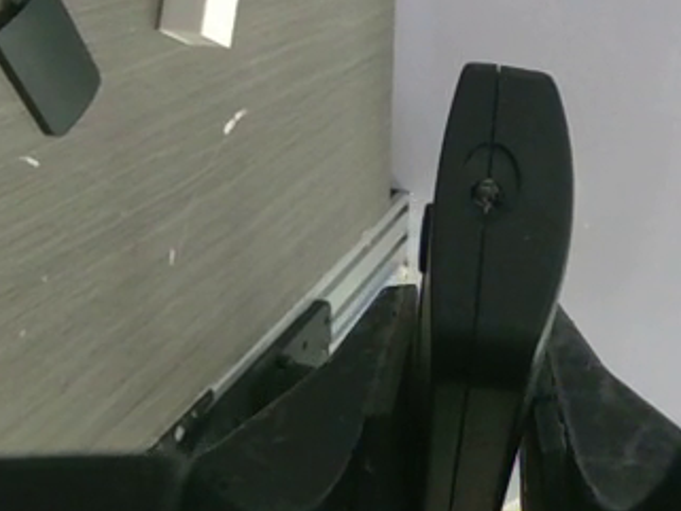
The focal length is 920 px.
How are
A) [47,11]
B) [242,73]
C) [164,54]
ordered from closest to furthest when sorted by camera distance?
[47,11] → [164,54] → [242,73]

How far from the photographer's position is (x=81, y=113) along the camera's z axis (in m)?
0.40

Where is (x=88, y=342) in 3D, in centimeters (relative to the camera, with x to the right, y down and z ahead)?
(-11.1, 3.8, 43.9)

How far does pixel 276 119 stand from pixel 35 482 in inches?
21.95

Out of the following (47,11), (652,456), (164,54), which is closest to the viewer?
(652,456)

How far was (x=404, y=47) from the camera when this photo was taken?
798 mm

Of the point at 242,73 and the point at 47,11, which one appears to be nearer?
the point at 47,11

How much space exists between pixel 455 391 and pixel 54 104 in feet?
1.07

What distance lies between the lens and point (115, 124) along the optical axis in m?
0.43

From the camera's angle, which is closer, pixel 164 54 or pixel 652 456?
pixel 652 456

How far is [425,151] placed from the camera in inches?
32.89

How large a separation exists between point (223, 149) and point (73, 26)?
15.6 cm

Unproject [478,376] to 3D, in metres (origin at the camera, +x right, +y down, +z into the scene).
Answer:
(0.013, 0.011, 0.086)

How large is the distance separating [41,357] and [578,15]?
52.1cm

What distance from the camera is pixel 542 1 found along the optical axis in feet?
2.45

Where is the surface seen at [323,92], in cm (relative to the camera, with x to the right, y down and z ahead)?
(-1.0, -11.6, 65.2)

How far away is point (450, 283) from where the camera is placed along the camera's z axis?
8.5cm

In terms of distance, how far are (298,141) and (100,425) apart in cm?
24.1

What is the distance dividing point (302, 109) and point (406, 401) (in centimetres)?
53.3

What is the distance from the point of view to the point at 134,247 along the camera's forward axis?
1.515 ft

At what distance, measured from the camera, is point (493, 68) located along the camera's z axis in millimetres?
92

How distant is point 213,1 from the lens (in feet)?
1.45
